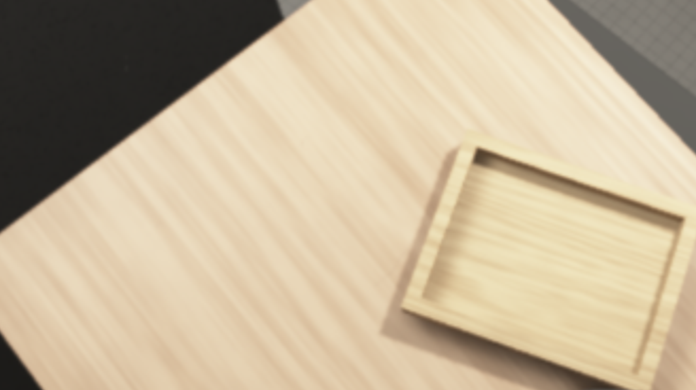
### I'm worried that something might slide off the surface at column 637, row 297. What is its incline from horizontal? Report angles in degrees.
around 0°

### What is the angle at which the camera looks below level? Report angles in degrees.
around 73°

